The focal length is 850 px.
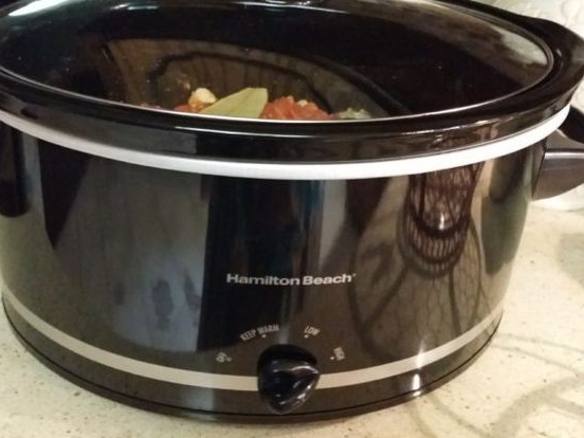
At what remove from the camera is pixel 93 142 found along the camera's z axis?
1.64 ft

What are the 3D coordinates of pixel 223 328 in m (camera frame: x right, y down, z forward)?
(-0.04, 0.07, 0.54)

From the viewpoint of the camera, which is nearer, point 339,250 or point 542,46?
point 339,250

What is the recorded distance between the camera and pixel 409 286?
22.3 inches

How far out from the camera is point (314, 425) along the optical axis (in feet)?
2.00

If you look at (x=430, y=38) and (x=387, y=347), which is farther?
(x=430, y=38)

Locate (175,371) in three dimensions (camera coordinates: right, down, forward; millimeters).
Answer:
(-79, 103, 571)

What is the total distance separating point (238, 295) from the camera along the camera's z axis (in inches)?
20.9

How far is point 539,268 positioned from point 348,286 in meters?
0.36

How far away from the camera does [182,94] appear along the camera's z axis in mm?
732

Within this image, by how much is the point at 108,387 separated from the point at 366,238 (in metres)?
0.22

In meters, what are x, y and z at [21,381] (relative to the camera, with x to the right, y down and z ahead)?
(-0.20, 0.12, 0.62)

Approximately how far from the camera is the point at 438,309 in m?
0.59

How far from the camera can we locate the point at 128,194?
0.51m

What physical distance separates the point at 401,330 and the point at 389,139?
0.16 m

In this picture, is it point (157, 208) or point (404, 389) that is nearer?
point (157, 208)

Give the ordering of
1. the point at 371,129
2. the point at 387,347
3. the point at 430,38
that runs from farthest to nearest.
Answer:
the point at 430,38
the point at 387,347
the point at 371,129

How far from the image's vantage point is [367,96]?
71 cm

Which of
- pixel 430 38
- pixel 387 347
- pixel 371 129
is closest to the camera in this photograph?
pixel 371 129

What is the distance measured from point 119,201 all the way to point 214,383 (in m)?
0.14

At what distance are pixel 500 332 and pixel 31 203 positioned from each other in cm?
41

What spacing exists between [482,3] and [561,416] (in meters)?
0.37

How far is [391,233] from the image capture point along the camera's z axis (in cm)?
54
